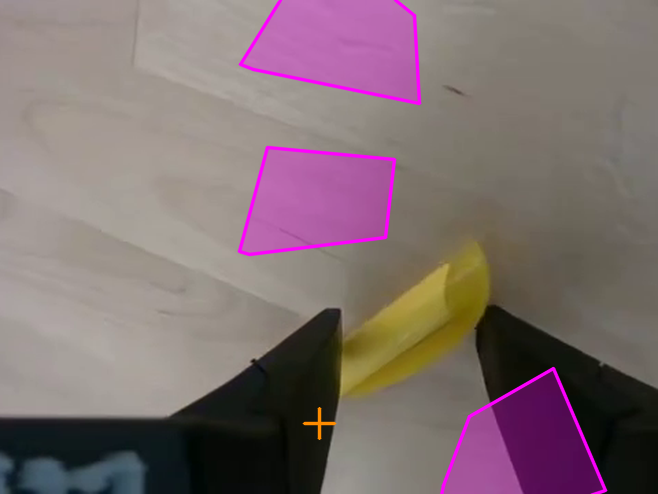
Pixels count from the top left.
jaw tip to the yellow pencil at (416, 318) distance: 0.011 m
